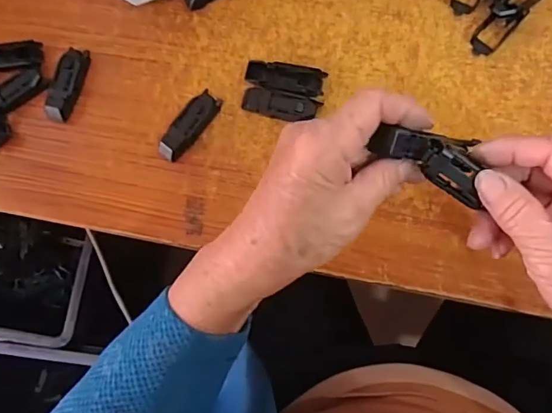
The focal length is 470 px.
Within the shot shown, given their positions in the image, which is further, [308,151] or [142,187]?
[142,187]

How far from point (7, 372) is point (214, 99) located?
0.600 metres

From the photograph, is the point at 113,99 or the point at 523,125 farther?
the point at 113,99

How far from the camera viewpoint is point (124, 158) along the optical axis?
1.386ft

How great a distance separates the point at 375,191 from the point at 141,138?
0.243m

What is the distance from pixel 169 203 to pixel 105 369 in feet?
0.544

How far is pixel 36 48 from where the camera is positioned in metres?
0.440

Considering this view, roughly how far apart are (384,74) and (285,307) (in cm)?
28.8

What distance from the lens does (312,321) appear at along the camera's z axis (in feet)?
1.779

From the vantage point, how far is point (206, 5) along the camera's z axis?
0.418 meters

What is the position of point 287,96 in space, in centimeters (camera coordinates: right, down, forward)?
(1.1, -9.2, 38.6)

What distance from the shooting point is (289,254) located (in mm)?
241

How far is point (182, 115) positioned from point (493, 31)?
0.268 meters

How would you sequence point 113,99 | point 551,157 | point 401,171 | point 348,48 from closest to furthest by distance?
point 551,157 < point 401,171 < point 348,48 < point 113,99

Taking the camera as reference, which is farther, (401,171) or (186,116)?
(186,116)

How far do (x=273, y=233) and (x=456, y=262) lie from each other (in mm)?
187

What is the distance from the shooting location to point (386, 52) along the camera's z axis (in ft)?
1.257

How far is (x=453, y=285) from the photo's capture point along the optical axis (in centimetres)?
35.4

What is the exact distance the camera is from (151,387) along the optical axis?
0.864 feet

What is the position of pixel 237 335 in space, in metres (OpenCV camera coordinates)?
(-0.023, 0.080, 0.295)

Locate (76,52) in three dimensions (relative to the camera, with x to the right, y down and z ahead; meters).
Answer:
(-0.177, -0.139, 0.428)

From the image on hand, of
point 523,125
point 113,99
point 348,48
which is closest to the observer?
point 523,125

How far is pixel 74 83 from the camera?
0.426m
